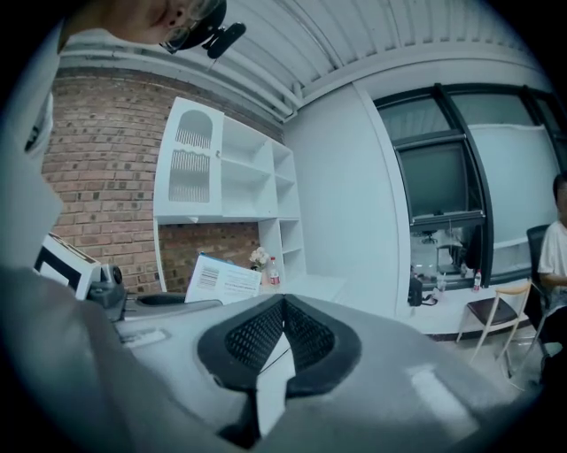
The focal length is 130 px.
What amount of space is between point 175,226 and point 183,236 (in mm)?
83

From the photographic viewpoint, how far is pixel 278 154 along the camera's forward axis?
1.175 m

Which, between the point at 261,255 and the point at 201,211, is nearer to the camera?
the point at 201,211

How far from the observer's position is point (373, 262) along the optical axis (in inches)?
40.89

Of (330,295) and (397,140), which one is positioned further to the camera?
(397,140)

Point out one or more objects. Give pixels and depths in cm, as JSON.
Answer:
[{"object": "box", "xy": [221, 281], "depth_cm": 14.3}]

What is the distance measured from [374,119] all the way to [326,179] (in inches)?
31.04

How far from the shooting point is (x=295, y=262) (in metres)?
1.185

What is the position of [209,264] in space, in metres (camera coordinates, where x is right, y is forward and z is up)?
(-0.088, 0.141, -0.047)

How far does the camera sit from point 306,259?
1.448 metres

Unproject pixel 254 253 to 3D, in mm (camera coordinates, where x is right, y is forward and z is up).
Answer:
(-221, 945, -205)

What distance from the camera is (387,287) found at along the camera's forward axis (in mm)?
951

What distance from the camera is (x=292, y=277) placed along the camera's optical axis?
1.120m

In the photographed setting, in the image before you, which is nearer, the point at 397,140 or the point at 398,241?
the point at 398,241

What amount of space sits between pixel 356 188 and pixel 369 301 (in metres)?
1.072

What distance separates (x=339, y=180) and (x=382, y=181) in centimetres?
39.2

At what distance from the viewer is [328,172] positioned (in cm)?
127.7

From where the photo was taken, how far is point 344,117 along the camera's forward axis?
1.121 m
